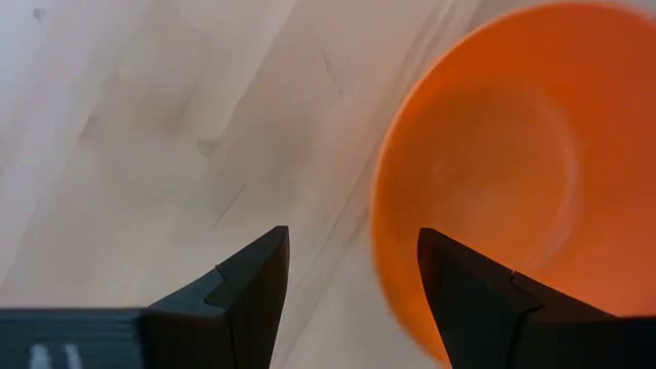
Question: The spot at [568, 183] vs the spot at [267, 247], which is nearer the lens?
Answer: spot at [267, 247]

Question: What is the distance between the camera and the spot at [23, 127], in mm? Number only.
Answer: 118

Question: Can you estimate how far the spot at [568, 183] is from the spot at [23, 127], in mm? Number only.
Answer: 217

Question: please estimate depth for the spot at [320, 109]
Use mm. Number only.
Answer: 131

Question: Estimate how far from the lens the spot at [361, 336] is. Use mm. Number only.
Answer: 148

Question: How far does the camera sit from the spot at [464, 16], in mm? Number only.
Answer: 133

